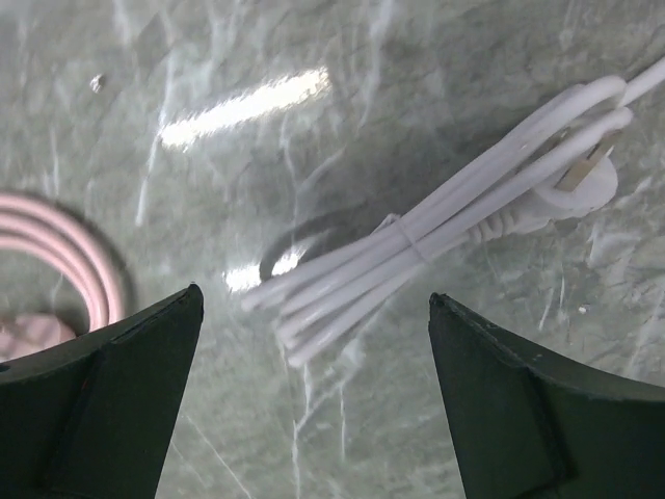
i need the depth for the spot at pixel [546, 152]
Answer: about 14.3 cm
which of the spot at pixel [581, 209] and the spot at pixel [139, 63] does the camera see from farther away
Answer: the spot at pixel [139, 63]
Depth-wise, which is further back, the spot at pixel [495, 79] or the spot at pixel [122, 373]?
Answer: the spot at pixel [495, 79]
